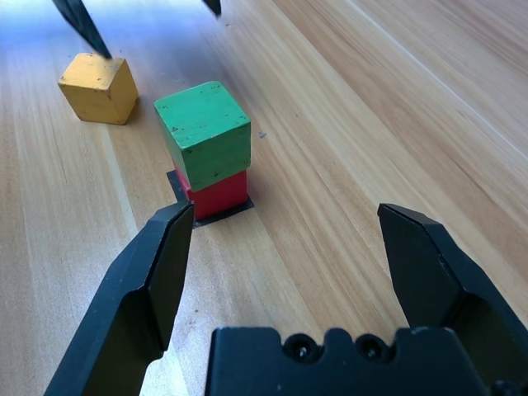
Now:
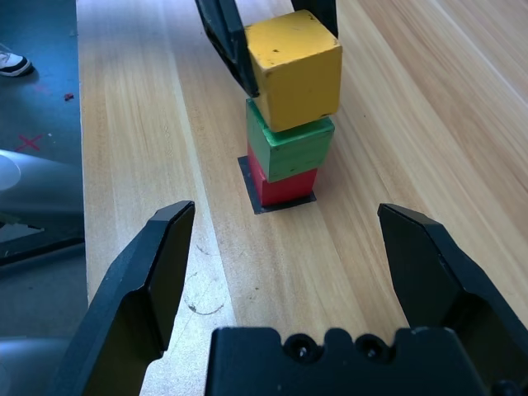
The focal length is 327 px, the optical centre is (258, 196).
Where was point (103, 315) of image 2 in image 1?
on the gripper
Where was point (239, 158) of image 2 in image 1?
[168, 173]
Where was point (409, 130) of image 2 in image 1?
[342, 124]
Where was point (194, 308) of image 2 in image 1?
hidden
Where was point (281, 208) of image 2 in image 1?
[217, 219]
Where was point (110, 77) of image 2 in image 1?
[20, 104]
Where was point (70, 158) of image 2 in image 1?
hidden
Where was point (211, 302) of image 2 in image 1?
hidden
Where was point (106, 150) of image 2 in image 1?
[17, 182]
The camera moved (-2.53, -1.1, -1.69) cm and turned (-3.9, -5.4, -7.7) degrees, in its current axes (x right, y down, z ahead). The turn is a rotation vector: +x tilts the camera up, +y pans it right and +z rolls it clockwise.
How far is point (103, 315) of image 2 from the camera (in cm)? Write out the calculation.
Match in image 1: it moves with the camera, so can't triangulate
Depth ≈ 7.2 cm
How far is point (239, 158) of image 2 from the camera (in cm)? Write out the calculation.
Match in image 1: (168, 173)
Lens distortion: small
With the camera's turn undone = (168, 173) rotated by (3.9, 5.4, 7.7) degrees = (205, 142)
Disparity in x = 205 − 239 = -34 px
Pixels from centre = 205 − 258 = -53 px
Depth = (focal length × move right − pixels from centre × move ahead) / disparity = (327 × (-2.53) − (-53) × (-1.69)) / (-34) = (-827.31 − 89.57) / (-34) = -916.88 / (-34) = 27.0 cm
